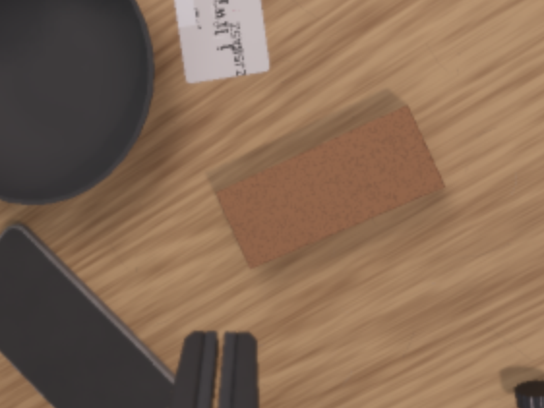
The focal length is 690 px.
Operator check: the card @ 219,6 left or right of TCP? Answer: Easy: left.
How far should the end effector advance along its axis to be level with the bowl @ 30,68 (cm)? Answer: 31.3 centimeters in the pointing direction.
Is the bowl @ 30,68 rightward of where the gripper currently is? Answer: no
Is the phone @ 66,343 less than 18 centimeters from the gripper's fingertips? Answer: no
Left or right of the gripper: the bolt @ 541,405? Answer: It's right for the bolt @ 541,405.
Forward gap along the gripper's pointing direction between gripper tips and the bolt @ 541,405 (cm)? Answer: The bolt @ 541,405: 14.8 centimeters.
